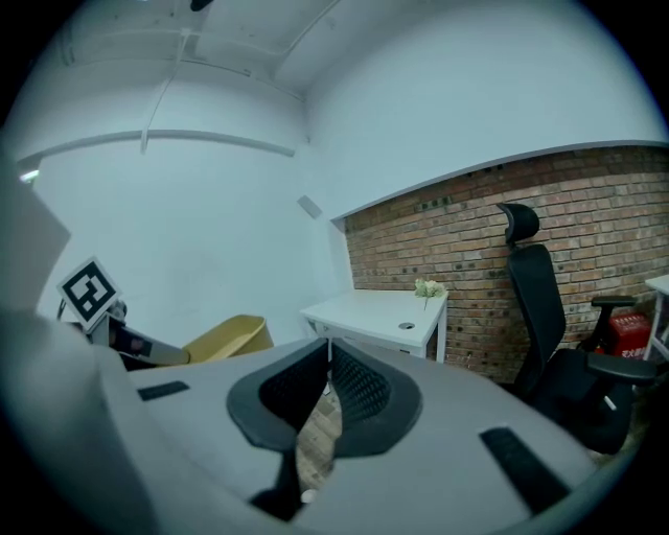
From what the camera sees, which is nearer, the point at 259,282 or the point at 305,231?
the point at 259,282

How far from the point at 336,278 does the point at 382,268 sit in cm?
39.4

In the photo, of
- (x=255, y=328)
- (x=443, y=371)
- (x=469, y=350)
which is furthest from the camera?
(x=469, y=350)

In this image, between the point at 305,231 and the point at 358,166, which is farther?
the point at 305,231

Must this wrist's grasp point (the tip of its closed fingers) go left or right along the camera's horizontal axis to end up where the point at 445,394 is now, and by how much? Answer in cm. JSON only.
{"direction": "right", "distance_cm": 5.1}

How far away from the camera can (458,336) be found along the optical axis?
825 millimetres

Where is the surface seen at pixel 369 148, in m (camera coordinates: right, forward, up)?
(0.259, 0.957, 0.821)

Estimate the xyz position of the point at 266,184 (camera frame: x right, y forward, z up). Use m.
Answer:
(-0.541, 1.143, 0.651)

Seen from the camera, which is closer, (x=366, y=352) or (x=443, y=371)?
(x=443, y=371)

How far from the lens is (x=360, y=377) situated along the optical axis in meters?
0.072

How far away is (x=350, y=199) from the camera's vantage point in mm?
1160

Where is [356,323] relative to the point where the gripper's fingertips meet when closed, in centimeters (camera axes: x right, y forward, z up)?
(12.0, 60.7, -22.5)

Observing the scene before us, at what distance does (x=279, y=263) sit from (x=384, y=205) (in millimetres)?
916

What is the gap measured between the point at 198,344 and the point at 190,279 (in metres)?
0.868

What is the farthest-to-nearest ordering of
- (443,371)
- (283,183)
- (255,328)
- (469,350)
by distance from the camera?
(283,183)
(469,350)
(255,328)
(443,371)

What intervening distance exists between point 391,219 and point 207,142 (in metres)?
1.521

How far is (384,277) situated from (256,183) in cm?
125.3

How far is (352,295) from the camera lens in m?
1.257

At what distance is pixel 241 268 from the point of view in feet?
3.240

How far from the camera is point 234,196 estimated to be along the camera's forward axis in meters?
0.976

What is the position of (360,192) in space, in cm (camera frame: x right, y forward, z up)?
(19.9, 109.0, 52.8)

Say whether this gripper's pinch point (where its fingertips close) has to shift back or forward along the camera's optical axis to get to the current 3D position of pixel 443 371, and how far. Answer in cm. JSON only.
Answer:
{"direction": "back", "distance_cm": 4.9}

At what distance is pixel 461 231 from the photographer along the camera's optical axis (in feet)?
2.529

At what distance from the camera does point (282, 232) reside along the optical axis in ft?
3.999

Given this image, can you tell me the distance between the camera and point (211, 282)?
84.9 centimetres

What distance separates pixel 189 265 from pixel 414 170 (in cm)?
146.2

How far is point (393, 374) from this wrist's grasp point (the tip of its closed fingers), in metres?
0.057
